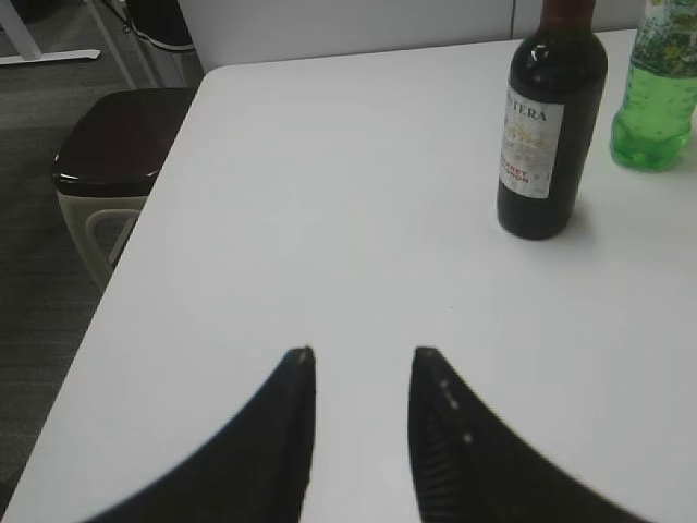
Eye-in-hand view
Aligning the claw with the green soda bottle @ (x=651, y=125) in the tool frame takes 25 centimetres right and 1 centimetre up.
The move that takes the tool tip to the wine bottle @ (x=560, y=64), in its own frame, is 13 centimetres right, 6 centimetres up and 27 centimetres forward.
